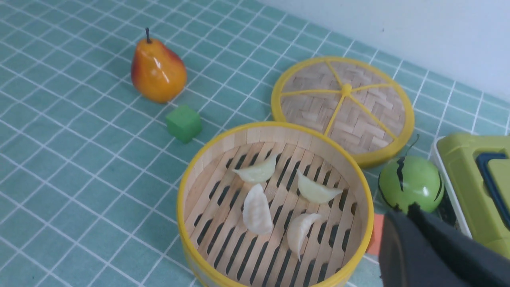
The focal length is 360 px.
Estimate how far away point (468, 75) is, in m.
0.624
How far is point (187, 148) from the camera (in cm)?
53.1
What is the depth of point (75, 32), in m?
0.691
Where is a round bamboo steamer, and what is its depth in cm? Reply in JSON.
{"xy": [236, 258], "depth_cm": 40.6}
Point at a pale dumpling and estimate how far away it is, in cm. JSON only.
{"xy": [255, 173], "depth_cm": 45.2}
